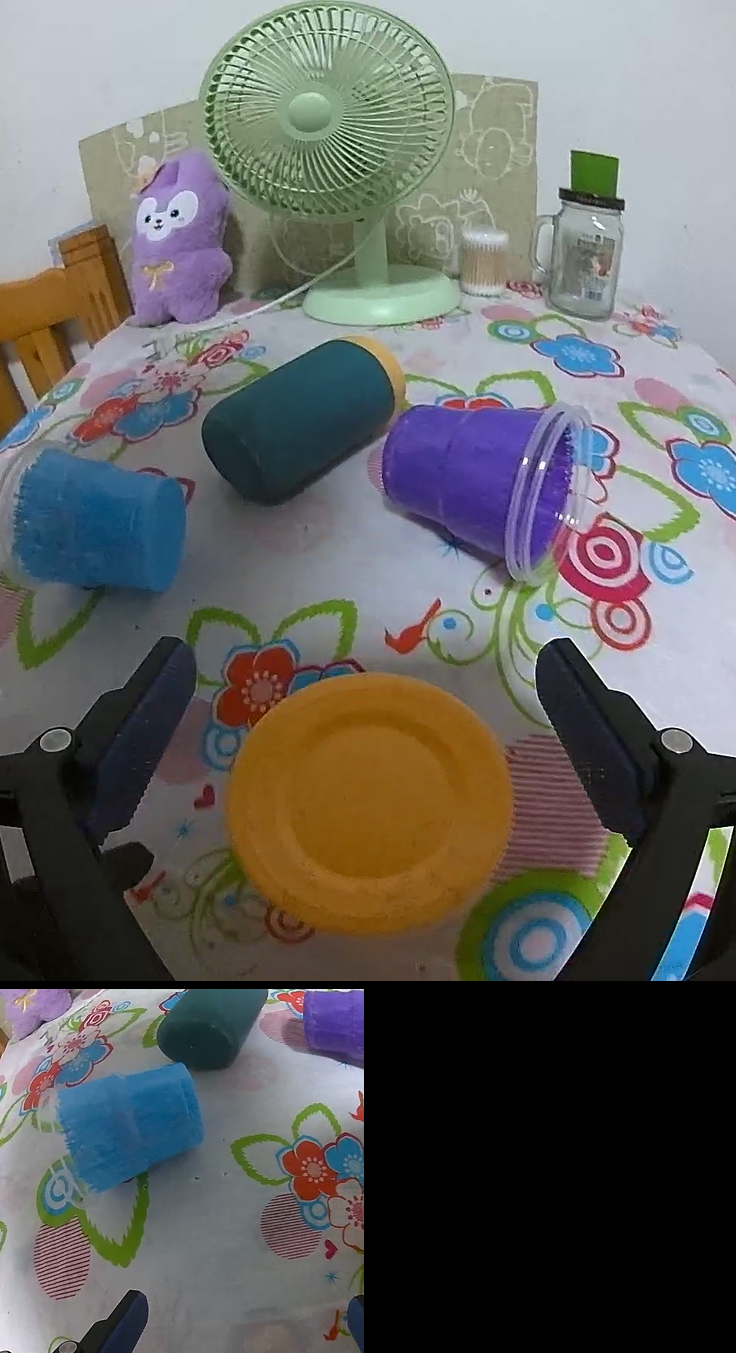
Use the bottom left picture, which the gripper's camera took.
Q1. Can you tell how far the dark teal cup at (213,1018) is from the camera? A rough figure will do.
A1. About 161 mm.

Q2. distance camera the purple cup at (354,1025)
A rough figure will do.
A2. About 138 mm.

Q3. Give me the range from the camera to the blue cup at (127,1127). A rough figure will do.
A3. About 129 mm.

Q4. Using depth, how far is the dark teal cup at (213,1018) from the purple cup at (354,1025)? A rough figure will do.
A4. About 97 mm.

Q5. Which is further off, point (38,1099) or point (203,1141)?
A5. Point (38,1099).

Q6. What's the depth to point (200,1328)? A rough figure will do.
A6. About 126 mm.

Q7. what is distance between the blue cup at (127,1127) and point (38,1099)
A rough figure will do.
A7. About 200 mm.

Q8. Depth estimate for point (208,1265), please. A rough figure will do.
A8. About 140 mm.

